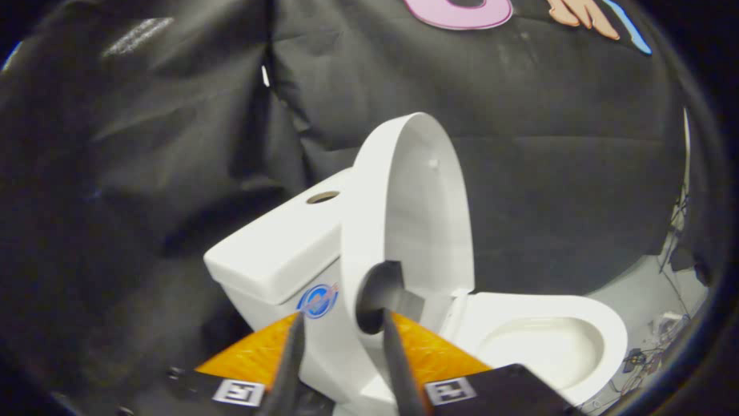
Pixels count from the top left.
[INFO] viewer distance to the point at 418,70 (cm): 51
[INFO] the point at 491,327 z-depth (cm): 38
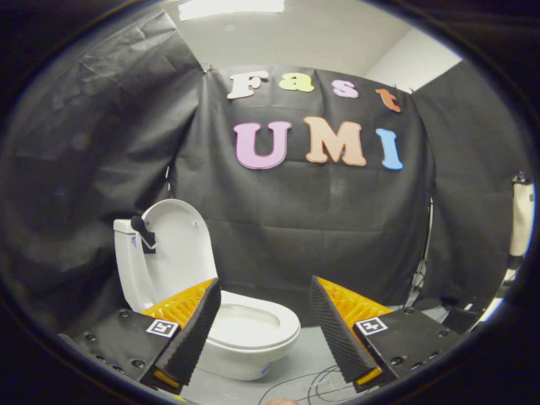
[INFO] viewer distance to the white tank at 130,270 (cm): 39
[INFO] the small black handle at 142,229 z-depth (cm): 39
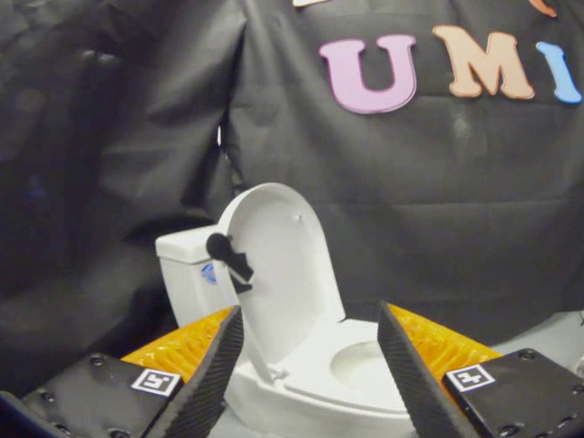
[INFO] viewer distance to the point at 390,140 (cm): 74
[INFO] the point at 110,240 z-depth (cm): 46
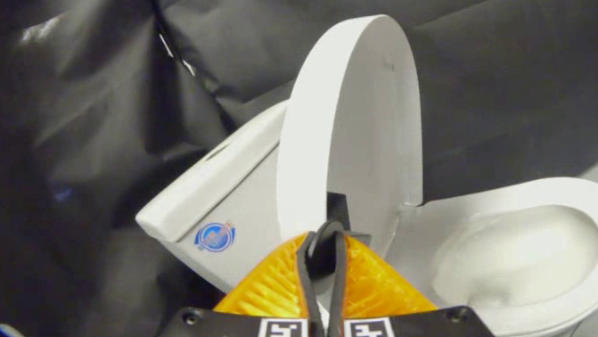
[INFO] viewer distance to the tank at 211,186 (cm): 32
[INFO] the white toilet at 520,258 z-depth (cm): 33
